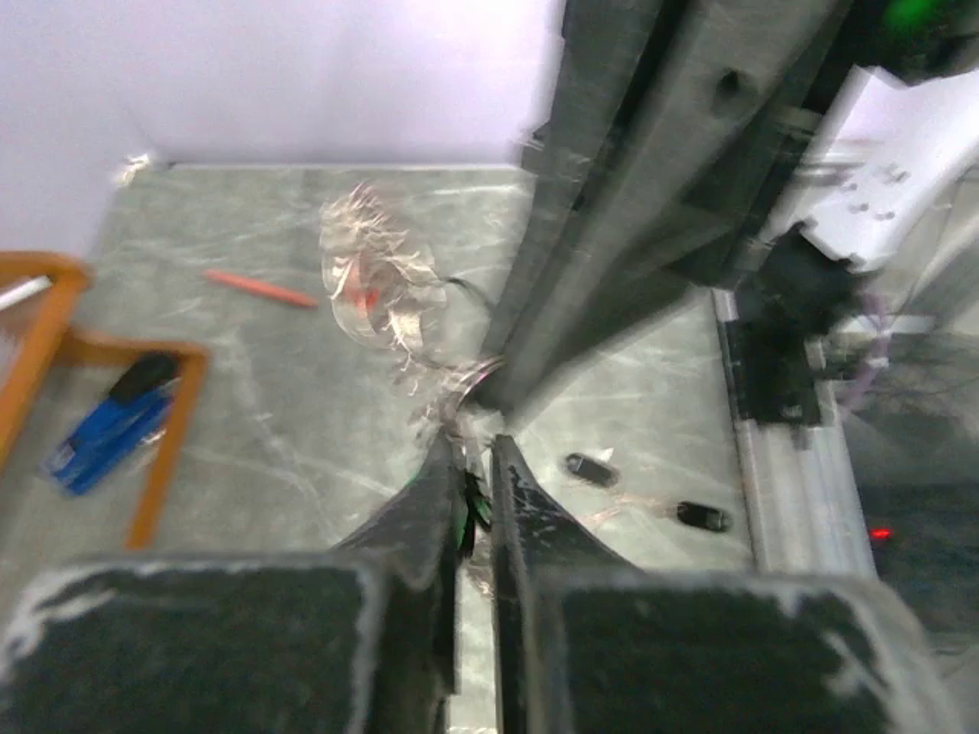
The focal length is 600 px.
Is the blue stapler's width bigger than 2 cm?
yes

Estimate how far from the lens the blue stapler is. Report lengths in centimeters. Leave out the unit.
55.6

